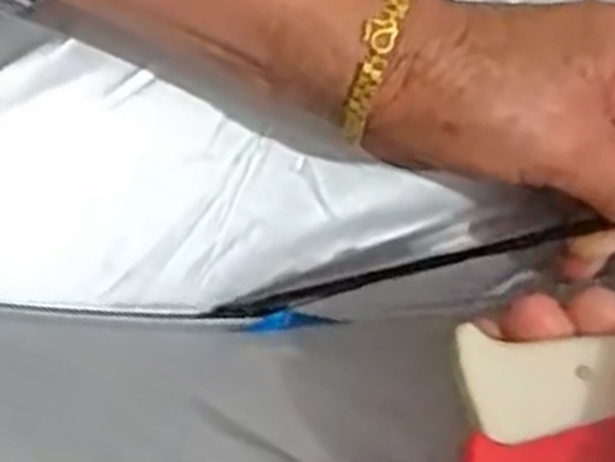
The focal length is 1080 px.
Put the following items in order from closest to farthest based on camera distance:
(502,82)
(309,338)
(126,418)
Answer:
(502,82)
(126,418)
(309,338)

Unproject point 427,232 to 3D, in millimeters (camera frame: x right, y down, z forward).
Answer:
(43, 1, 393)

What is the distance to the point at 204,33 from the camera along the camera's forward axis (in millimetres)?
310

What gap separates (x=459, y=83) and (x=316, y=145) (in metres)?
0.099

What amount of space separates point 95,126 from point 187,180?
0.124 ft

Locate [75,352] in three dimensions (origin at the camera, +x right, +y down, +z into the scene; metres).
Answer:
(-0.079, 0.042, 0.366)

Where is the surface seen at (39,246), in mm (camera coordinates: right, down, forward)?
(-96, 5, 381)

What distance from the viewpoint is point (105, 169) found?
384mm

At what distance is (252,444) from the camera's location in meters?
0.352

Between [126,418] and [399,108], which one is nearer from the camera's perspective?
[399,108]

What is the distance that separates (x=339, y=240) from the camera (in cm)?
39.2

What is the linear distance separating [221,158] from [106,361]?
0.272 ft

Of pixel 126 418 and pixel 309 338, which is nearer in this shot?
pixel 126 418

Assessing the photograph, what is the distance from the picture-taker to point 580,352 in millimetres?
305

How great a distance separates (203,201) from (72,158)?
4.9cm

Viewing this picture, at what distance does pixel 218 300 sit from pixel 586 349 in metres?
0.139

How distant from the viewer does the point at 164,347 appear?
378 mm

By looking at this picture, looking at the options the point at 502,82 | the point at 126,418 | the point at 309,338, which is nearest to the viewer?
the point at 502,82

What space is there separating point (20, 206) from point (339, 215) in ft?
0.374

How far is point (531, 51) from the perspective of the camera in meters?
0.302

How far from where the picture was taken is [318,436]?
358 millimetres

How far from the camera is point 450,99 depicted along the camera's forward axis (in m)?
0.301

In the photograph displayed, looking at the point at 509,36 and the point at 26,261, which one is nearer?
the point at 509,36
